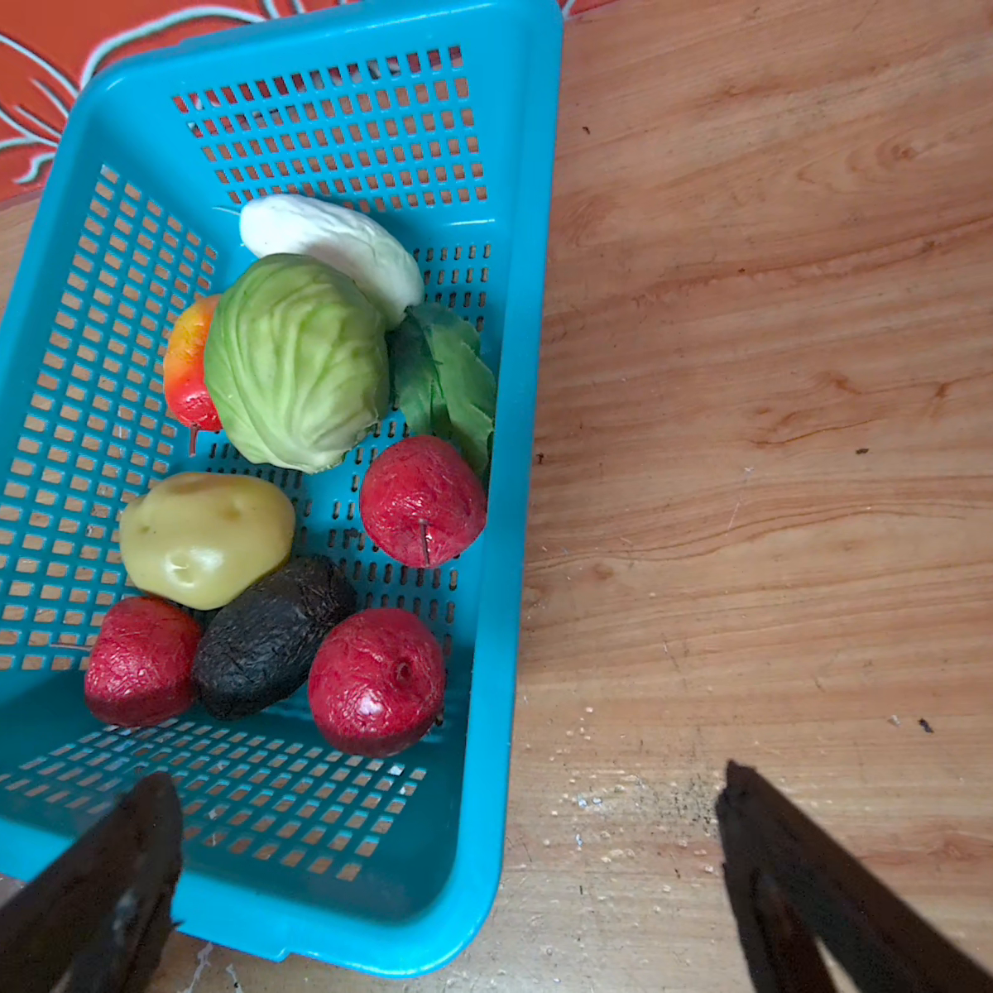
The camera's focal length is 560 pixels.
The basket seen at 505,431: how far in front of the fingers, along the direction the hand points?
115 mm
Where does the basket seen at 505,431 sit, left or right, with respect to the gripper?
right
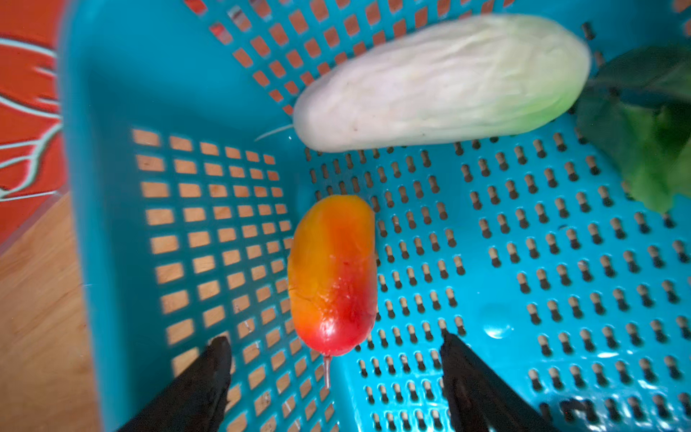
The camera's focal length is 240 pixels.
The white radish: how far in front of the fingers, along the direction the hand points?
49 mm
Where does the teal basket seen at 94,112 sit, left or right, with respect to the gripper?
left
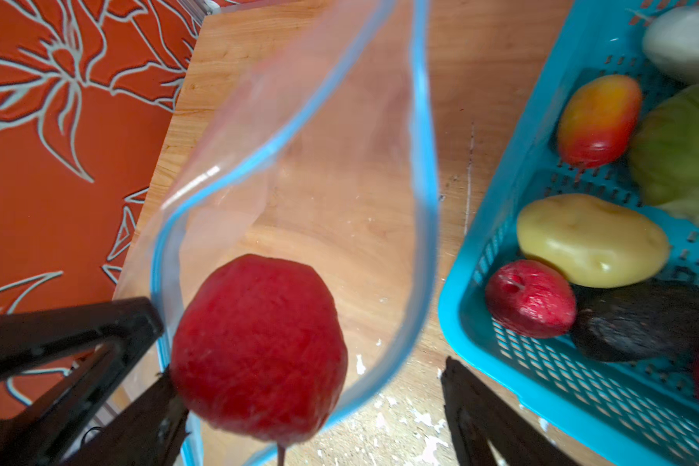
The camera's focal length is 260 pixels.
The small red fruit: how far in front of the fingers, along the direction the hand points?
95 mm
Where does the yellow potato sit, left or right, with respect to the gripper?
right
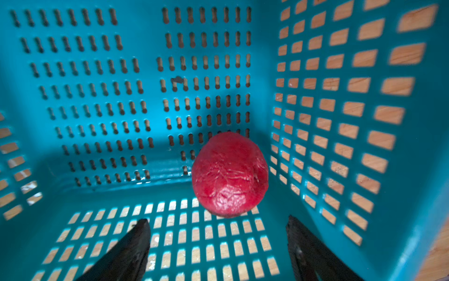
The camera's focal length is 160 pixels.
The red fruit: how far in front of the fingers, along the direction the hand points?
20 mm
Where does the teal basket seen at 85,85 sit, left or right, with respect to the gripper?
left
